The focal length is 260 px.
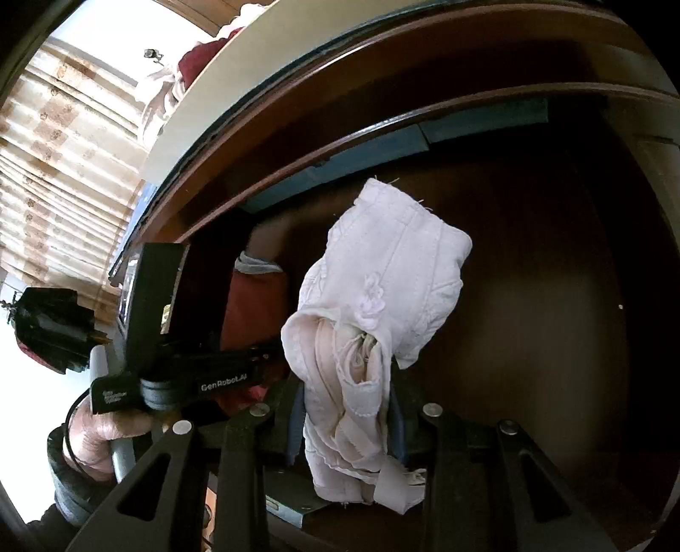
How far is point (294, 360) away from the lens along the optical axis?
9.9cm

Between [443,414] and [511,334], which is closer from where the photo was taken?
[443,414]

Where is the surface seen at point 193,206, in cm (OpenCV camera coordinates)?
(-12.5, -7.2, 18.4)

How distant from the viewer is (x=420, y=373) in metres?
0.168

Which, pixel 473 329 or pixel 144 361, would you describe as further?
pixel 473 329

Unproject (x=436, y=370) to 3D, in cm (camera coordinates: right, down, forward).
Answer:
(6.2, 5.2, 16.3)

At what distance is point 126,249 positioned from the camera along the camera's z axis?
0.267 metres

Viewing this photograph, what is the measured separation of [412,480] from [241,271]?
0.755 ft

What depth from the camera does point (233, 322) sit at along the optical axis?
0.757ft

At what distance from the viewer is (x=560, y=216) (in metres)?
0.136

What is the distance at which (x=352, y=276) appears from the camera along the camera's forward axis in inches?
4.22

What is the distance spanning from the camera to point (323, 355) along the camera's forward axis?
99mm

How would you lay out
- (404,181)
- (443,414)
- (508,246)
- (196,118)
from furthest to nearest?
(404,181) > (508,246) > (196,118) > (443,414)

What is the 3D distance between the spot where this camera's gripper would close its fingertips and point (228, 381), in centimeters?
8.0

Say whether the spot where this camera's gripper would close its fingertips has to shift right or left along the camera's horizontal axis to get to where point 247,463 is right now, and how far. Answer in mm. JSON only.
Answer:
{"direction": "left", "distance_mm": 26}

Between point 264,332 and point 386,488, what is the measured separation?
0.171 m

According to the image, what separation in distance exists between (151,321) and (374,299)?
125 mm

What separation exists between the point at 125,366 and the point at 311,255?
0.644 ft

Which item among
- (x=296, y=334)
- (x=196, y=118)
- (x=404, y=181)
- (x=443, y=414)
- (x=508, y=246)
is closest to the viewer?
(x=443, y=414)

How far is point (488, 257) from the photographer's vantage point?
0.164 m

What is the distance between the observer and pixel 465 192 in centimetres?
18.7

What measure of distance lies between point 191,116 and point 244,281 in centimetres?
16.0

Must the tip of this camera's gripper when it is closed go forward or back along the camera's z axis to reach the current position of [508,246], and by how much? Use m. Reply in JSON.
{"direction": "forward", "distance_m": 0.027}

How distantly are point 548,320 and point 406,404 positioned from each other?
0.395 ft

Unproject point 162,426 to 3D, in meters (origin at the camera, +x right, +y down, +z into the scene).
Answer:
(-0.114, 0.084, 0.119)

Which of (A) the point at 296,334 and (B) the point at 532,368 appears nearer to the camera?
(A) the point at 296,334

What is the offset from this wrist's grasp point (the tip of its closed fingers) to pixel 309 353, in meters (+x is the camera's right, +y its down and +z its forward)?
(-0.015, -0.013, -0.029)
